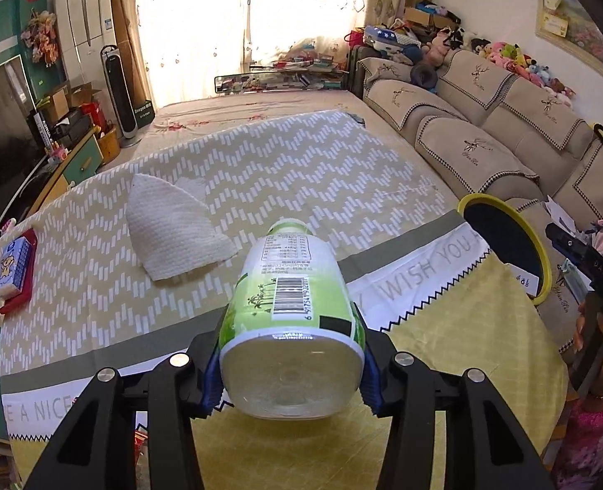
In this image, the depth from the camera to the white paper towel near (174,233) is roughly 19.0 cm.
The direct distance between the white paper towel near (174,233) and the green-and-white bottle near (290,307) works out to 15.2 cm.
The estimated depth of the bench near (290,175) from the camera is 29.9 cm.
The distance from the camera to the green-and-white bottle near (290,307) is 8.0 cm.
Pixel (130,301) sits 18.2 cm from the camera.
